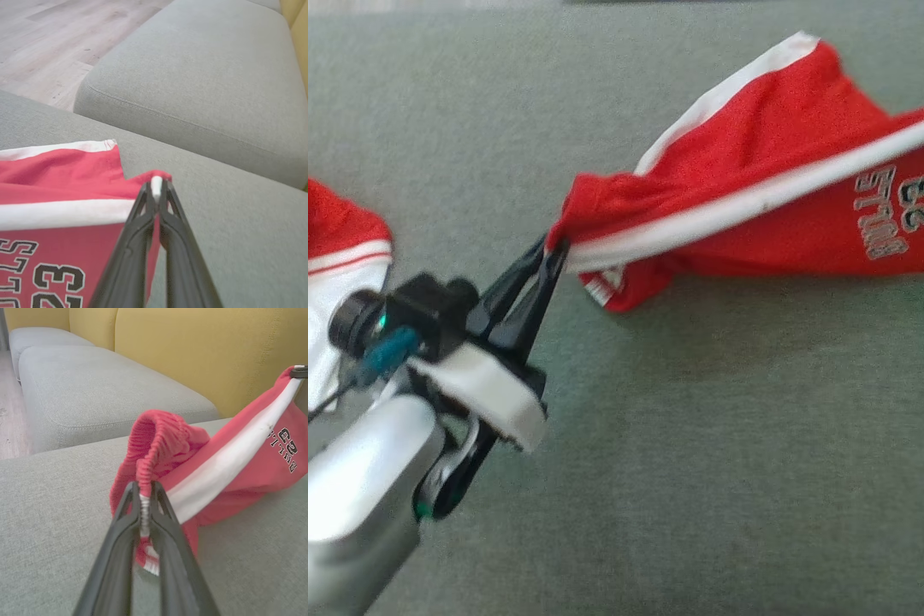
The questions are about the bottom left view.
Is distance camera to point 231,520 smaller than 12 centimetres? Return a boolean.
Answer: False
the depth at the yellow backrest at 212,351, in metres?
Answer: 0.762
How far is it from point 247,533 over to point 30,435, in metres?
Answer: 1.111
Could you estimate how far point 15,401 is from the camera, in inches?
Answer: 53.4
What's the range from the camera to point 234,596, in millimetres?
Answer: 167
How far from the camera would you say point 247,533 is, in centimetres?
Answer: 22.0
